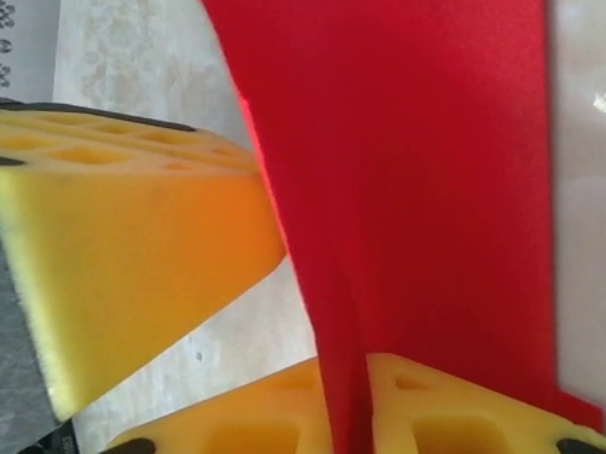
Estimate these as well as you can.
How far does the camera sit from the red paper located at 376,6?
Approximately 108mm.
in the cam frame, jaws up or down toward the red paper located at 376,6
Up in the wrist-cam view.
